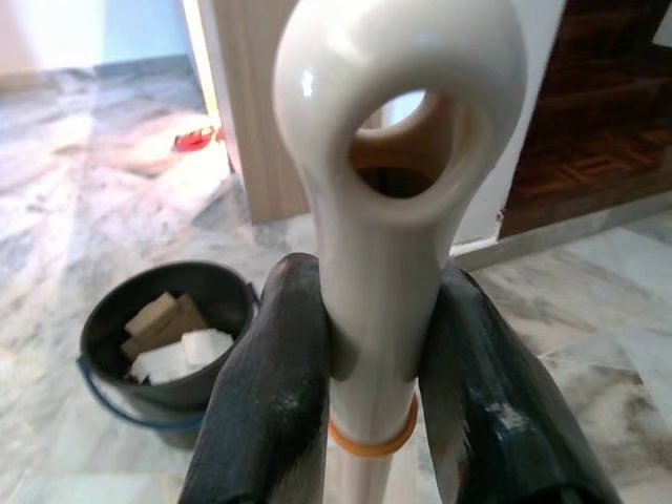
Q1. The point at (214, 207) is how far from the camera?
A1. Approximately 1452mm

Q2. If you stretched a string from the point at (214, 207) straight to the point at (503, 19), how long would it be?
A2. Approximately 1466mm

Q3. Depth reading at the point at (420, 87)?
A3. Approximately 61mm

